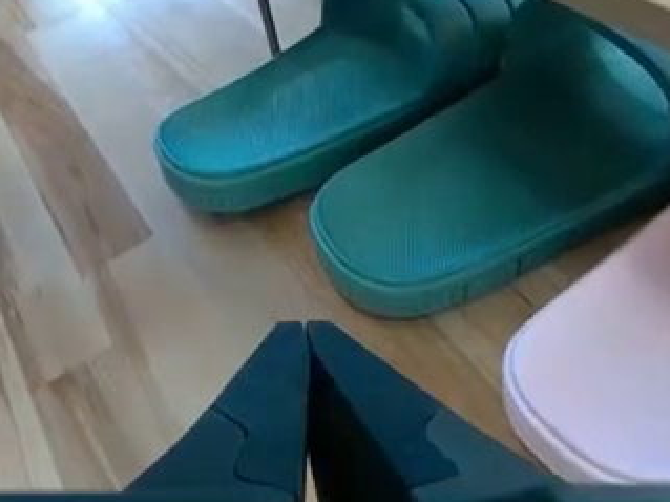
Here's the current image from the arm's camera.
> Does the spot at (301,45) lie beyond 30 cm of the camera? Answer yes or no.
yes
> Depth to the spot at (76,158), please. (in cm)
Looks like 40.9 cm.
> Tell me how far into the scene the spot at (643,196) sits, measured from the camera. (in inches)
Approximately 11.9 in.
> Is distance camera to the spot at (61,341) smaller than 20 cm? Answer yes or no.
no
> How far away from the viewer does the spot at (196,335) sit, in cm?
That's 31.3 cm.
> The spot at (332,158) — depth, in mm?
It's roughly 350 mm from the lens.
